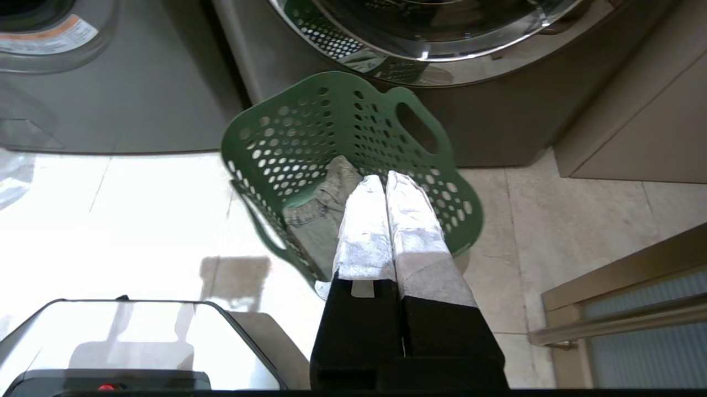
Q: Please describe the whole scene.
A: The camera looks down at a green basket with holes in its sides, standing on a pale tiled floor in front of grey machines with round doors. A gripper with pale-covered fingers reaches into the basket, where a greyish cloth lies. A white-topped object is at the lower left, and a framed panel with a metal bar is at the lower right.
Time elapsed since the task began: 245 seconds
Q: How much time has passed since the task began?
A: 245 seconds
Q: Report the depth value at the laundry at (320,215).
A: ~31.3 inches
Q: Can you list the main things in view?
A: There is a green basket with a greyish cloth in it, front-loading machines, a pale tiled floor, a white-topped object with a dark edge, and a gripper with pale-covered fingers.
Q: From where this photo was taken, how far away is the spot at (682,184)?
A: ~35.1 inches
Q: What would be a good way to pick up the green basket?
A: Lift it by its handle openings.
